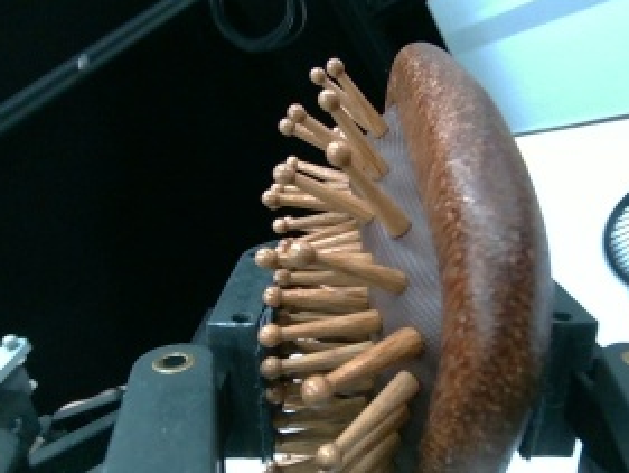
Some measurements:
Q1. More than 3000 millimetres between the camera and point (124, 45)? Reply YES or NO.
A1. NO

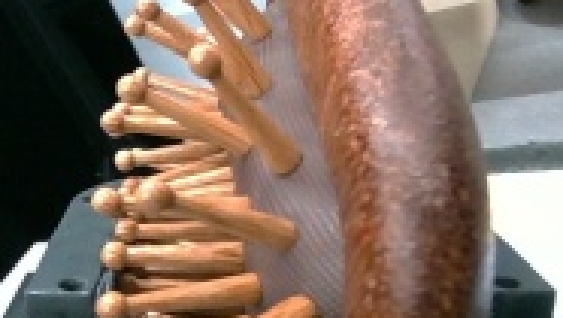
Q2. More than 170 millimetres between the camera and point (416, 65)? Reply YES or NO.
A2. NO

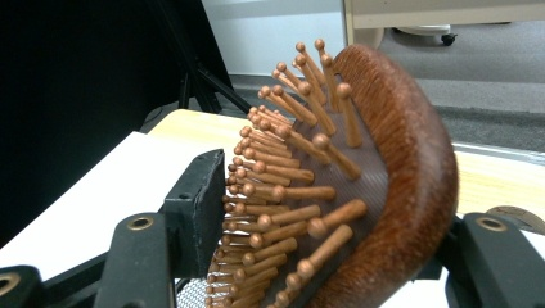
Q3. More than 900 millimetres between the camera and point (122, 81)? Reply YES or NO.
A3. YES

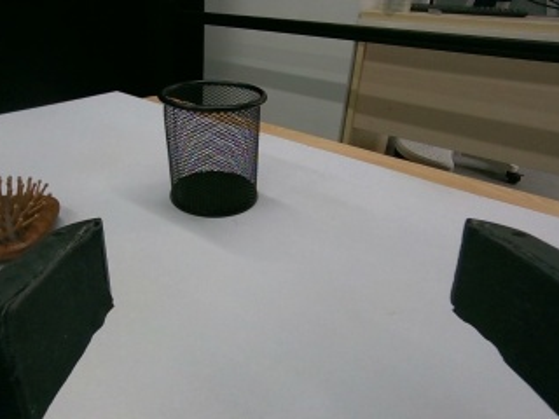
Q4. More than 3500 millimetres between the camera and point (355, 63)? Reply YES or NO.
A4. NO

